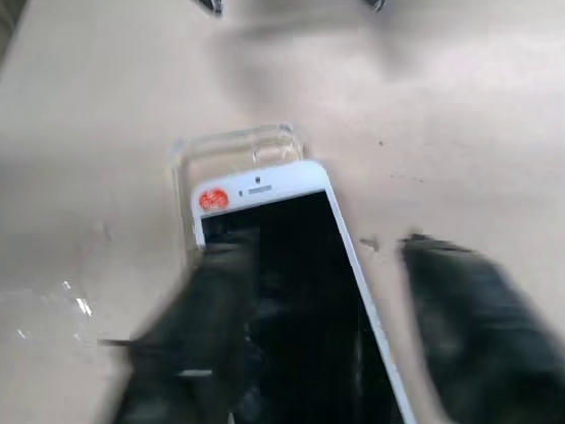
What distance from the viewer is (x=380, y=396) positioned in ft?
0.40

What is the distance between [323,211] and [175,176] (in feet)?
0.21

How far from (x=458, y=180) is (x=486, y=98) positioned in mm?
52

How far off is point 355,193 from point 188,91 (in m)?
0.10

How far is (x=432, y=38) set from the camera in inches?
8.27

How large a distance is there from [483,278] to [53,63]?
219 mm

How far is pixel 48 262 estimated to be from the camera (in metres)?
0.15

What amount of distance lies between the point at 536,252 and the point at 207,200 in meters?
0.13

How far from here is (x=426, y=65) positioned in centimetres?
20.1

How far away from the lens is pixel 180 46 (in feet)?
0.69

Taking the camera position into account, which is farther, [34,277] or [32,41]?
[32,41]

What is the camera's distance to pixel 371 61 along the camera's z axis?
203 mm

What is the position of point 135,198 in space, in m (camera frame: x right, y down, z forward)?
(-0.061, -0.006, 0.166)

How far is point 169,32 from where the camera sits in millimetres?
214

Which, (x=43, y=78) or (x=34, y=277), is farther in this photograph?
(x=43, y=78)

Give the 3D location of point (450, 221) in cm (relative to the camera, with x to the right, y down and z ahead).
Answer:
(6.7, 0.4, 16.0)

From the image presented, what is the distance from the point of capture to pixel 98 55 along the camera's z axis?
20.6cm

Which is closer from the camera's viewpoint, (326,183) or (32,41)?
(326,183)

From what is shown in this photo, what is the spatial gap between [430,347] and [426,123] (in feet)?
0.43

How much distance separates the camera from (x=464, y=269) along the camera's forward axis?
0.07 meters

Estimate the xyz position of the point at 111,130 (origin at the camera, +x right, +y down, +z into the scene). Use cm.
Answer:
(-7.7, -3.7, 18.3)
